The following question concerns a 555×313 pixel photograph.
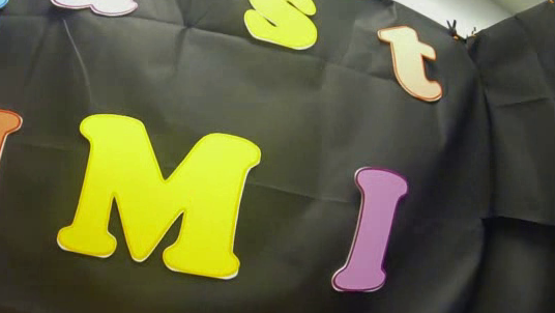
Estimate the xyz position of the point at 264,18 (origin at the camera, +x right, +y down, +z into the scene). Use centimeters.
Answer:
(0.4, -43.5, 86.0)

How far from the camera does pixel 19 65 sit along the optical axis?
0.580 meters

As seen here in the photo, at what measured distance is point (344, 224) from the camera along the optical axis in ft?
2.275

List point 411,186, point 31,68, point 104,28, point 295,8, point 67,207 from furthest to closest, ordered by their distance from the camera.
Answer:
point 295,8 → point 411,186 → point 104,28 → point 31,68 → point 67,207

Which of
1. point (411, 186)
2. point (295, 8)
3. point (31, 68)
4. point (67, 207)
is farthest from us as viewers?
point (295, 8)

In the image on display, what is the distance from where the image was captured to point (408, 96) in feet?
2.873

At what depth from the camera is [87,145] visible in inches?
22.45

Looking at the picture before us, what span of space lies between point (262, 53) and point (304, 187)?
0.380 m

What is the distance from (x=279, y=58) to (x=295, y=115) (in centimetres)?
18.4

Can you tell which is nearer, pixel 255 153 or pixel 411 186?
pixel 255 153

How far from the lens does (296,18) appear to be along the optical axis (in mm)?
894

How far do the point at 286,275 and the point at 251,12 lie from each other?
2.468 feet

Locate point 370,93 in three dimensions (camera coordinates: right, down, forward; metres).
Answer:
(0.257, -0.190, 0.844)

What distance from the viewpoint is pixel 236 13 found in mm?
834

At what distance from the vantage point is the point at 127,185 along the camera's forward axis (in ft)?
1.884

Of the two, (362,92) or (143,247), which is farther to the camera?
(362,92)

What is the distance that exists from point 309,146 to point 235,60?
0.280m

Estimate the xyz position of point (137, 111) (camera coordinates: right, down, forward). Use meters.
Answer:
(-0.277, -0.112, 0.631)

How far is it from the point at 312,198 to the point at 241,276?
9.04 inches

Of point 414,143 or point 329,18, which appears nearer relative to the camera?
point 414,143

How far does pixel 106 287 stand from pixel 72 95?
1.520 ft

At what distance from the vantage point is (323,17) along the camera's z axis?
0.926 metres

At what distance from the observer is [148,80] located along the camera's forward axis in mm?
664
